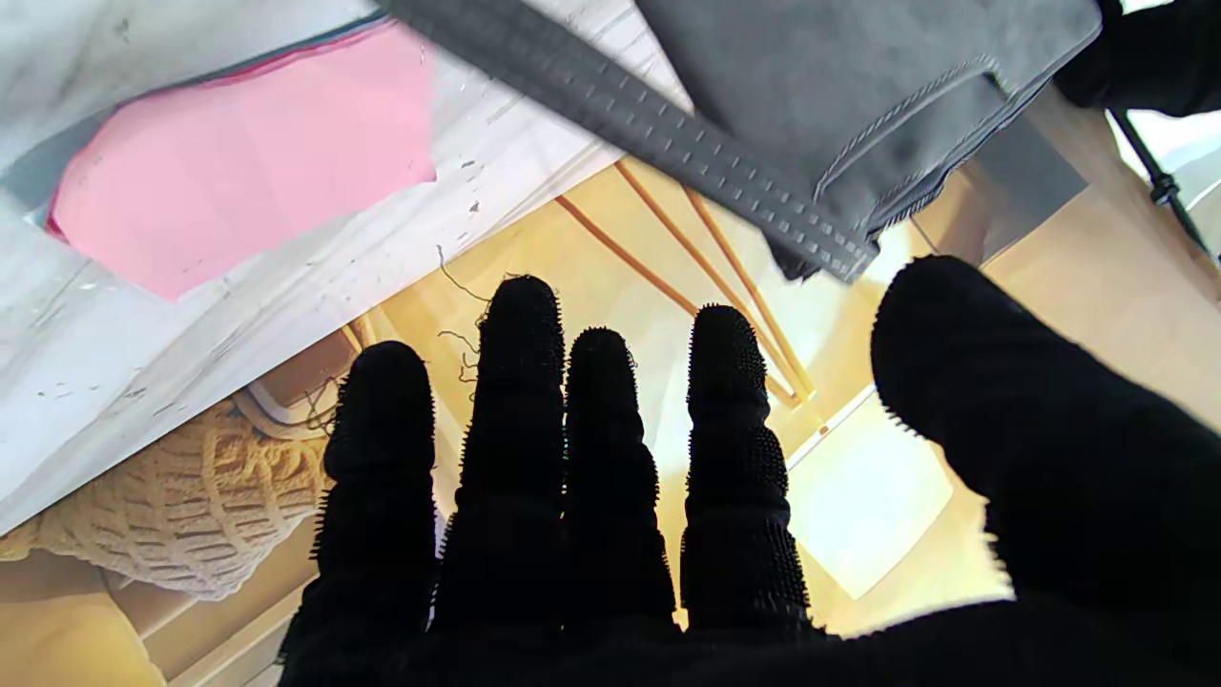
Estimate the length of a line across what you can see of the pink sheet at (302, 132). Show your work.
Physical size ≈ 15.9 cm
Opposite edges: (67, 241), (430, 73)
Size in pixels = √((430 - 67)² + (241 - 73)²) = 400 px
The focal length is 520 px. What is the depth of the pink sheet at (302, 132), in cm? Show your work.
Distance from the camera = focal length × physical size / size in pixels = 520 × 15.9 / 400 = 20.7 cm
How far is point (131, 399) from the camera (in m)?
0.358
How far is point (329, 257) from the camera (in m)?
0.358
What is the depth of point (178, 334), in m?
0.320
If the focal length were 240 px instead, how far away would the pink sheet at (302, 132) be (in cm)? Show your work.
Distance from the camera = focal length × physical size / size in pixels = 240 × 15.9 / 400 = 9.5 cm
